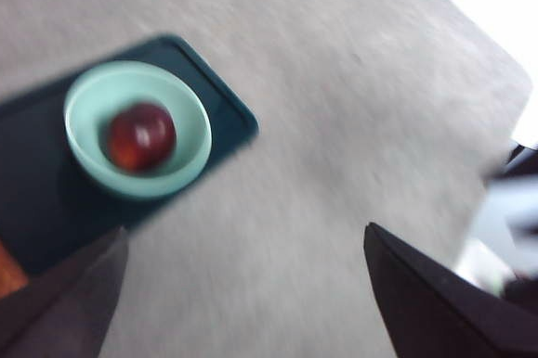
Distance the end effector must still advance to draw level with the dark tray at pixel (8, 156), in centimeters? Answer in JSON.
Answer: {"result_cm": 22.7}
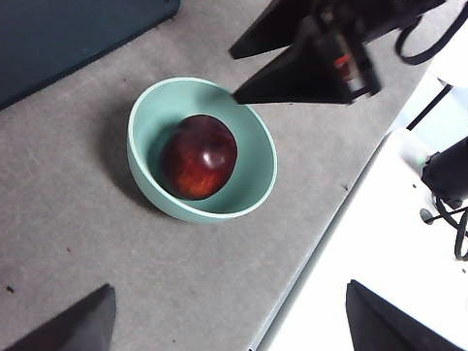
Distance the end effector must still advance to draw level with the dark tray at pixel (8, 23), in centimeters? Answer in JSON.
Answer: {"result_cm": 27.5}
